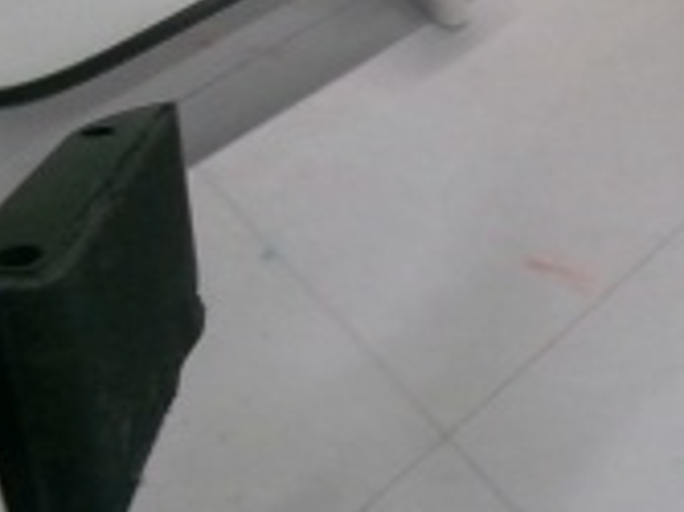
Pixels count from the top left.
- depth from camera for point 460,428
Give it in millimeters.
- 159 millimeters
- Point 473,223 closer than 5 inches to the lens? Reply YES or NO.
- NO
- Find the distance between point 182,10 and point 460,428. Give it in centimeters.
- 9.2 centimeters
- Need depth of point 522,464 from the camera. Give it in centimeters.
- 15.5 centimeters
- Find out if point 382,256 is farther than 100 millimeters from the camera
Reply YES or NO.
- YES
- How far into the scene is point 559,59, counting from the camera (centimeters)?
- 20.5 centimeters
